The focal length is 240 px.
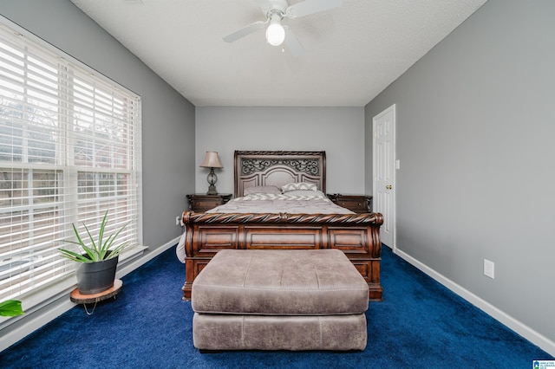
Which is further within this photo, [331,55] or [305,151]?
[305,151]

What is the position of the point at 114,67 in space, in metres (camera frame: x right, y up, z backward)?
(-1.65, 1.18, -2.38)

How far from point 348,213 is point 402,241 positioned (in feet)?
4.58

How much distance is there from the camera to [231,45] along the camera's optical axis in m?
2.46

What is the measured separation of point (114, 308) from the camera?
1.89 metres

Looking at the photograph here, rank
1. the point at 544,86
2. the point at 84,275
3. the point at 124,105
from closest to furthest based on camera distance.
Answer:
the point at 544,86 → the point at 84,275 → the point at 124,105

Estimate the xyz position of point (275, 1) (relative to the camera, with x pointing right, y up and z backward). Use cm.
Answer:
(-2, 132, -170)

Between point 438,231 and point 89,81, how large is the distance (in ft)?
12.1

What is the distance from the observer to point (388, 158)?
3.51 m

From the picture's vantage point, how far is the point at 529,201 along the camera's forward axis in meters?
1.57

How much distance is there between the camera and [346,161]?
4453mm

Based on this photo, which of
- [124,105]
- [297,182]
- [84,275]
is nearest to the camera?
[84,275]

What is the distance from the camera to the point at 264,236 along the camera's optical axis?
2.06m

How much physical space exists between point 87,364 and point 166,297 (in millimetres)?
747

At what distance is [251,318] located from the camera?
1.34 m

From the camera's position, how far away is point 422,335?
1.58m

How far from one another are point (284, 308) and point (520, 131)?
6.51 feet

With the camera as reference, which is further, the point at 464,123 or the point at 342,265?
the point at 464,123

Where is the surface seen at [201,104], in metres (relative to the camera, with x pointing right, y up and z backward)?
(-1.41, 1.49, -4.38)

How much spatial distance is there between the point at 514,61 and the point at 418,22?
823 millimetres

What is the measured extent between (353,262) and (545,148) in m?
1.47

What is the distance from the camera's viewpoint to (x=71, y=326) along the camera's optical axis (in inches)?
65.8

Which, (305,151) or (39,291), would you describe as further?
(305,151)
